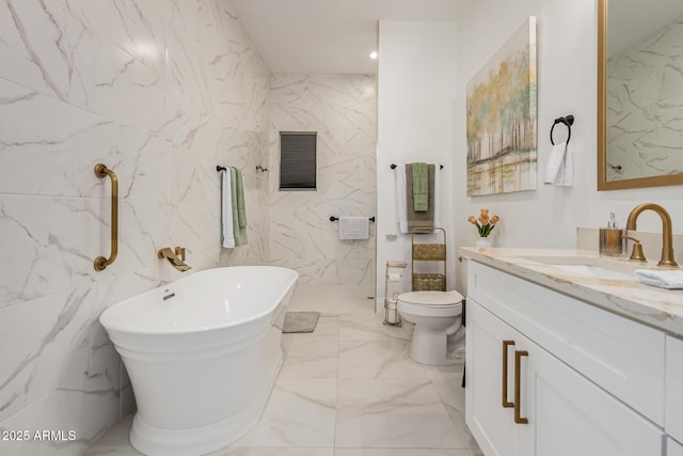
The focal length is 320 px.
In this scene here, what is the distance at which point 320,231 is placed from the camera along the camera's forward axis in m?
4.39

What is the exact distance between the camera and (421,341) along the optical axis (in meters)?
2.21

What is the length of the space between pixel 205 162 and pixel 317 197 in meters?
2.08

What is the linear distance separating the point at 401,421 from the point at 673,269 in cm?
126

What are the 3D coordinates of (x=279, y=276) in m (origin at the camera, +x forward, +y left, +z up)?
(2.41, 0.47, -0.36)

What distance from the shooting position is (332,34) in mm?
3371

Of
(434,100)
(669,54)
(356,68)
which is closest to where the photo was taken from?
(669,54)

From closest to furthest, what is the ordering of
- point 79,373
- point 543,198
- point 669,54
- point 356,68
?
point 669,54, point 79,373, point 543,198, point 356,68

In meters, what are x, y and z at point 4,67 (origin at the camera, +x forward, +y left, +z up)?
(1.02, 1.08, 0.51)

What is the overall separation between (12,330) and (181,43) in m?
1.87

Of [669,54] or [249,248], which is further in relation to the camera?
[249,248]

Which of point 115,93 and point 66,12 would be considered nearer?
point 66,12

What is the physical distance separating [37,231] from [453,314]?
2.14 metres

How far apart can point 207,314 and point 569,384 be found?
1.96 metres

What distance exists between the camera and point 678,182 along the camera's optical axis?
1.05 m

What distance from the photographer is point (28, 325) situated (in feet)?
3.61

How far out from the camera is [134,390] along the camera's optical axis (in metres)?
1.38

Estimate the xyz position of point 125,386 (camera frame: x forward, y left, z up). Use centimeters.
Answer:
(162, 110, -80)

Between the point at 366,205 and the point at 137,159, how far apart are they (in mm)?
3048

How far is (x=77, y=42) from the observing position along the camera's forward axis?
4.24 feet

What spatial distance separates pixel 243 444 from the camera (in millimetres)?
1425

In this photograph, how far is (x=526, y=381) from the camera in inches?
37.3

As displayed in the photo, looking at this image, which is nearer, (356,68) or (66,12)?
(66,12)
